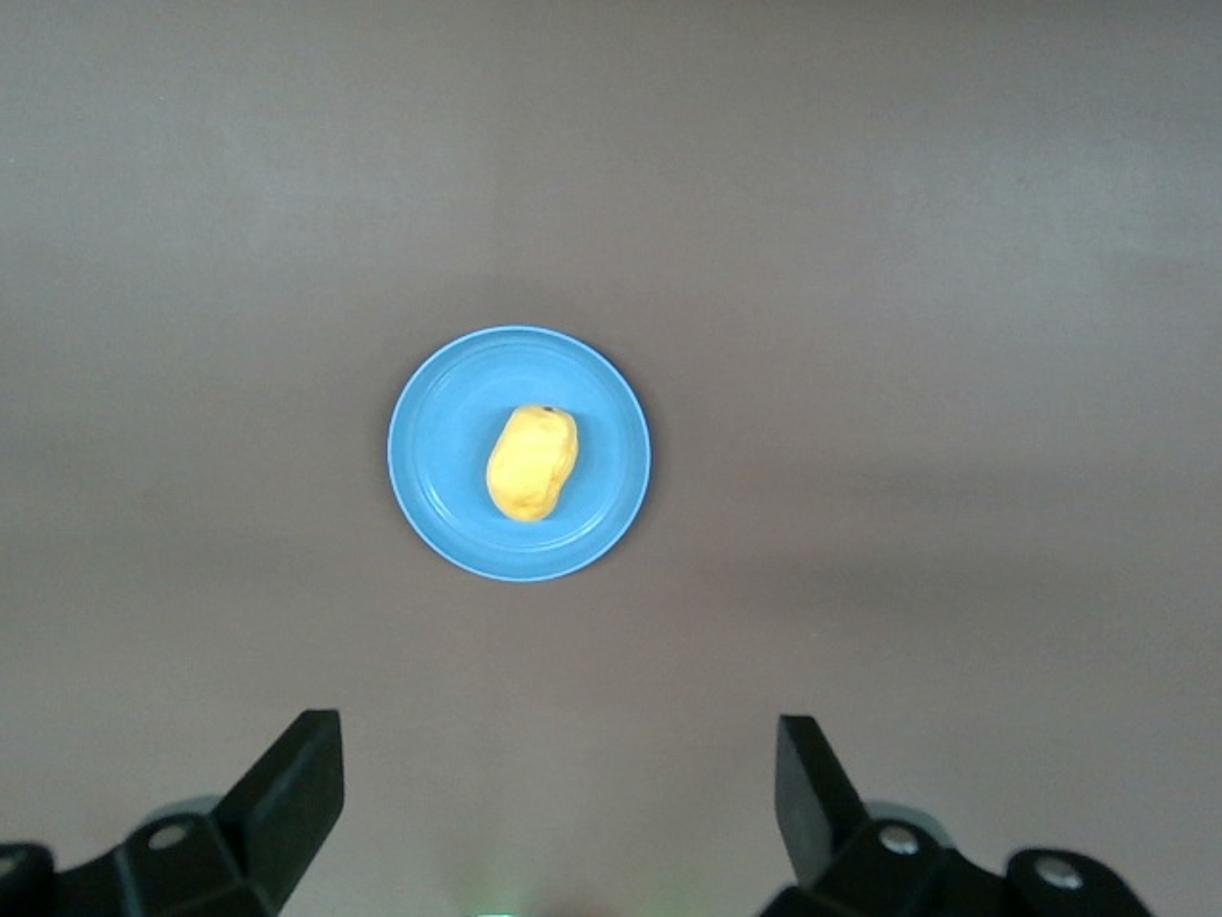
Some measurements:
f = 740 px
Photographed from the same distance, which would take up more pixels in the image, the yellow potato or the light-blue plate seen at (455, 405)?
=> the light-blue plate
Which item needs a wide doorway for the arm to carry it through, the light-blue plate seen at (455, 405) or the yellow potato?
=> the light-blue plate
